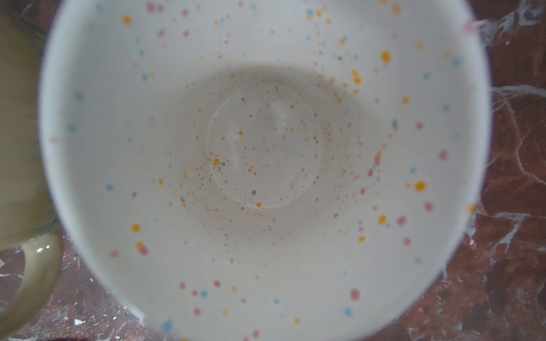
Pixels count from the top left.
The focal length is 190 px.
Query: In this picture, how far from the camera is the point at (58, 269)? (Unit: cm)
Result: 11.0 cm, roughly.
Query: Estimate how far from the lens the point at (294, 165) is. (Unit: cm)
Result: Somewhere near 12.9 cm.
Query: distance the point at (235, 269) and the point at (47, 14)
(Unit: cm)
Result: About 19.7 cm.
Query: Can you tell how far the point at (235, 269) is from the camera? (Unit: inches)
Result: It's about 2.5 in away.
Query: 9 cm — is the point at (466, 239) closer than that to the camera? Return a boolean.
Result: False
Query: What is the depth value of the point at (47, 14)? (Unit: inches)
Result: The point at (47, 14) sits about 5.0 in away.
